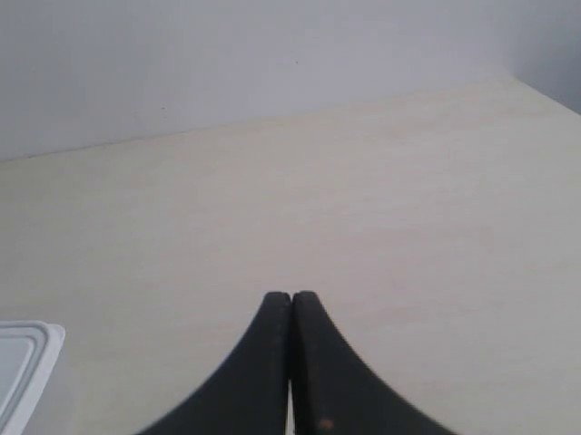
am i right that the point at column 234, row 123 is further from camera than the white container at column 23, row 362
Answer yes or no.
Yes.
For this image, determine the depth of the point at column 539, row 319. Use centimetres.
31.1 centimeters.
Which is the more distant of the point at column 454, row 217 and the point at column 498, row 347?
The point at column 454, row 217.
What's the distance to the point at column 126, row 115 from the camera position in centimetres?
64.8 centimeters.
